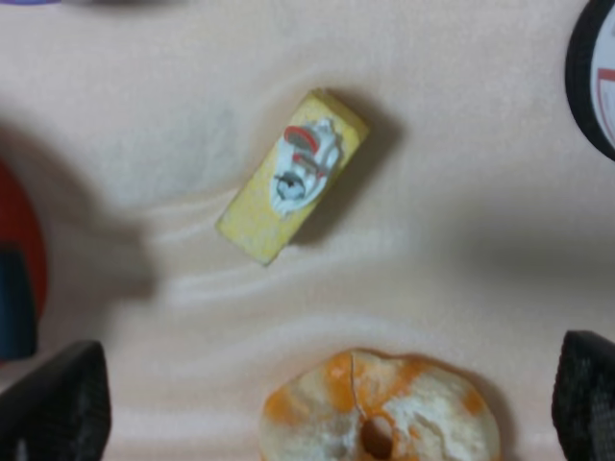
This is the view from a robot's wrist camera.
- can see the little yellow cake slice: yes
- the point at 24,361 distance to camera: 29.4 cm
